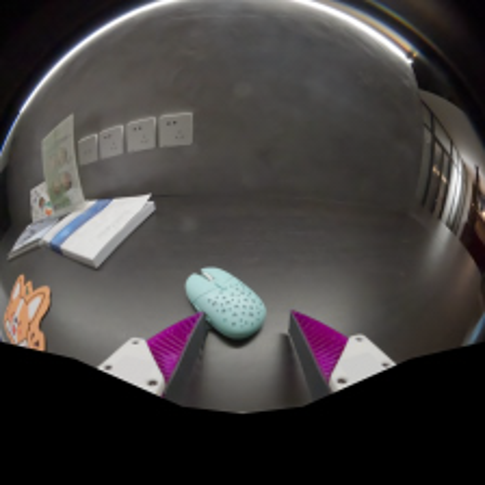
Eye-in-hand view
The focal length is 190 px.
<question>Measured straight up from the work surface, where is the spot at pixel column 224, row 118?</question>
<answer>about 21.6 centimeters</answer>
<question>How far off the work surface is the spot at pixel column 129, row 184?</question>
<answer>about 4.8 centimeters</answer>
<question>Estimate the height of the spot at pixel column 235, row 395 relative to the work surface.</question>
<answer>about 0.0 centimeters</answer>
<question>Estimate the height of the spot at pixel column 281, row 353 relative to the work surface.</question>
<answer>about 0.0 centimeters</answer>
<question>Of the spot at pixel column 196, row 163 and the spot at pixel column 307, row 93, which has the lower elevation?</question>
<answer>the spot at pixel column 196, row 163</answer>
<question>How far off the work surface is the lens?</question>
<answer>about 18.6 centimeters</answer>
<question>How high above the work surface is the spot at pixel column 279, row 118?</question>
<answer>about 22.7 centimeters</answer>
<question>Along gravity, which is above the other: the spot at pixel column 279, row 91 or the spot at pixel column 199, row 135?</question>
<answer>the spot at pixel column 279, row 91</answer>
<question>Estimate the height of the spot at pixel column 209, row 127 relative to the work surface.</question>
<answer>about 19.0 centimeters</answer>
